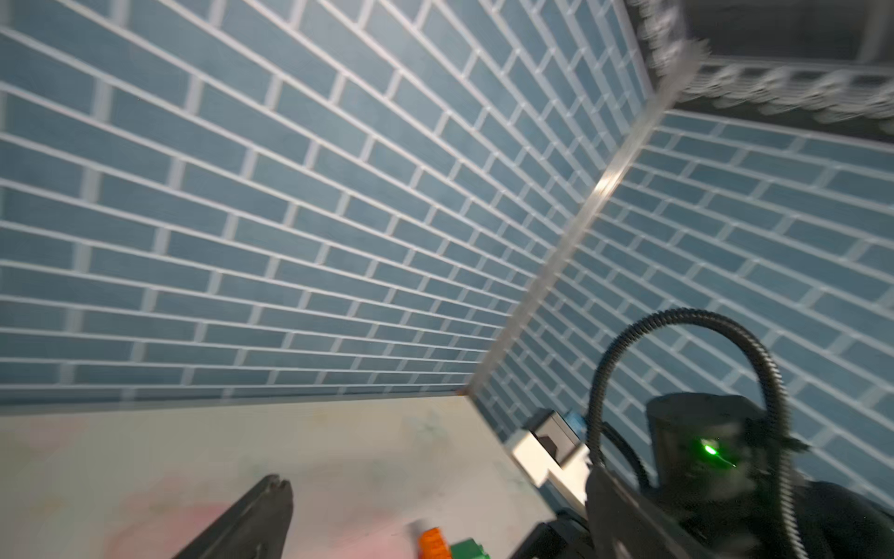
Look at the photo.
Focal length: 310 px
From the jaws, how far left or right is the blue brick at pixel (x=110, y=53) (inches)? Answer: Should be 12 in to the left.
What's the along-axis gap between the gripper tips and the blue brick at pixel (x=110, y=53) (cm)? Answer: About 28 cm, forward only.
